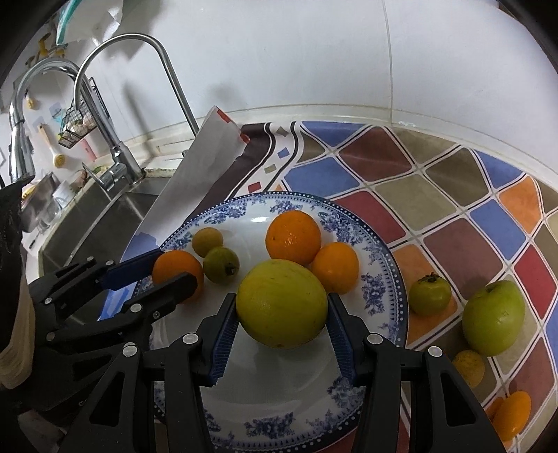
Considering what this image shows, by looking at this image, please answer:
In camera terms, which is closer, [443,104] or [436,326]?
[436,326]

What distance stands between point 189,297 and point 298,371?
88mm

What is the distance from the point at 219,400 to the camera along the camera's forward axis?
0.106 meters

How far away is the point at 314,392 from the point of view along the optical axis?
0.331ft

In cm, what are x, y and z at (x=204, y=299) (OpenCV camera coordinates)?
(-6.2, 4.8, 15.9)

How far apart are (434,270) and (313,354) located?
4.39 inches

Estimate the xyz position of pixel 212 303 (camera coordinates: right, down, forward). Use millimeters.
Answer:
(-54, 50, 156)

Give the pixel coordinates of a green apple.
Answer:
[494, 319]

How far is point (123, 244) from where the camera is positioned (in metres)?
0.278

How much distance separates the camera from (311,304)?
101 mm

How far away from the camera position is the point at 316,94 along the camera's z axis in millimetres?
226

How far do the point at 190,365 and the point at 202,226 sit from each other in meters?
0.159

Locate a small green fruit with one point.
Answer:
(430, 293)

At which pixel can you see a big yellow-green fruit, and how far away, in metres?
(281, 308), 0.097 metres

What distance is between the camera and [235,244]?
18.8 centimetres

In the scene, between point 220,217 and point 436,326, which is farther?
point 220,217

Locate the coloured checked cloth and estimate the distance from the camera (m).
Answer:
[436, 216], 0.167 m

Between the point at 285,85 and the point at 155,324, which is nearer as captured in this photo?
the point at 155,324

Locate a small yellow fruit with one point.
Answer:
[469,364]

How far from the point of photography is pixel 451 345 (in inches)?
3.91

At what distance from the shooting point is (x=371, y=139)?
214mm

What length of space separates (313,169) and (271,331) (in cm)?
19.8
